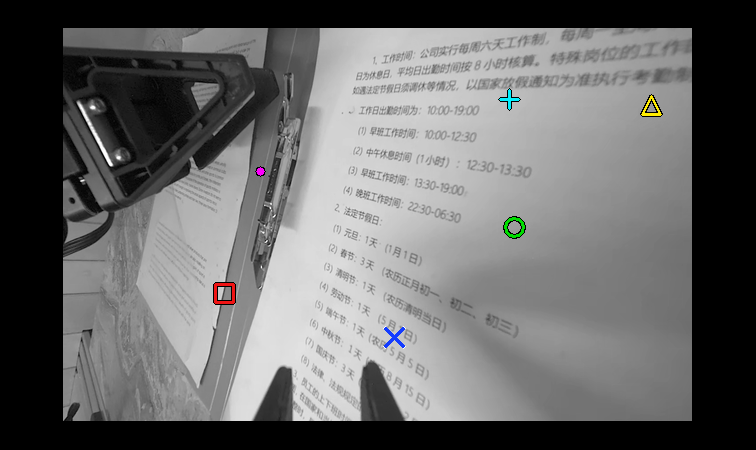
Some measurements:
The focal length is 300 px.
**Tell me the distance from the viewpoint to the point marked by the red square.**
Looks like 21.8 cm.

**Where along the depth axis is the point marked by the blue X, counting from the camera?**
Roughly 13.5 cm from the viewpoint.

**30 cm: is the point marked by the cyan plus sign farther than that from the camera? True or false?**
False

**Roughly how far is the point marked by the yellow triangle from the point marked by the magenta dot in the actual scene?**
About 19.3 cm apart.

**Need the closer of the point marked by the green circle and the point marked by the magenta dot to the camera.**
The closer one is the point marked by the green circle.

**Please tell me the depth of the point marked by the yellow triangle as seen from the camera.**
The depth is 9.9 cm.

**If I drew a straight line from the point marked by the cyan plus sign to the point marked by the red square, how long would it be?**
21.6 cm

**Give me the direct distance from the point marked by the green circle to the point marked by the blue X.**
Around 6.3 cm, point to point.

